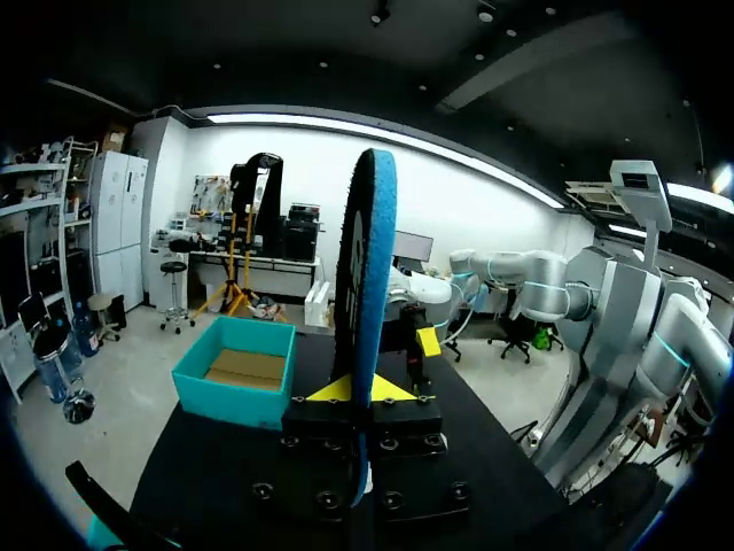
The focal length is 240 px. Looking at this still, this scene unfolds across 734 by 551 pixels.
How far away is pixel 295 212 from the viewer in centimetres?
271.6

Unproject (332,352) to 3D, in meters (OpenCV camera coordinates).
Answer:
(-0.135, 0.292, 0.958)

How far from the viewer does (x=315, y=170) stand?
2.924 meters

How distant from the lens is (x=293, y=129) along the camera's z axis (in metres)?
2.737

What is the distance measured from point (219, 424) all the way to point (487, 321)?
4.274 meters

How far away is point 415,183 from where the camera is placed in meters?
3.174

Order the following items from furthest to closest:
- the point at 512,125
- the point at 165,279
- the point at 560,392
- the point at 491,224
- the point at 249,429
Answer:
the point at 491,224
the point at 512,125
the point at 165,279
the point at 560,392
the point at 249,429

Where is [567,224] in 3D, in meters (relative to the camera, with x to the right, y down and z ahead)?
(4.331, -1.225, 3.746)

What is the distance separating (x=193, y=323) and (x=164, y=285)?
70.1 cm

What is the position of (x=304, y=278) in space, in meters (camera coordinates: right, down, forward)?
(-0.841, -0.044, 3.297)

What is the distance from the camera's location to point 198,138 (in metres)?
2.497

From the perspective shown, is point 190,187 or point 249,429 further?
point 190,187

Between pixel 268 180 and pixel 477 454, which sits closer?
pixel 477 454

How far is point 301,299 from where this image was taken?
133.08 inches

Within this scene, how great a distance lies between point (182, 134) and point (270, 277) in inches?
104.25

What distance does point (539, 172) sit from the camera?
2.957 meters

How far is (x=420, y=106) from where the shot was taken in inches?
98.76

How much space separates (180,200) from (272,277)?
6.246 feet

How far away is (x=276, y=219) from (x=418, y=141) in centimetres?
196.5

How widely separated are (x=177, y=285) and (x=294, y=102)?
2636 millimetres

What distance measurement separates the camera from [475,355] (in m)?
2.648

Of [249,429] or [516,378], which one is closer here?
[249,429]

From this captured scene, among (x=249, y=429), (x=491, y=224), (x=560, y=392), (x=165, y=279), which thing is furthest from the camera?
(x=491, y=224)
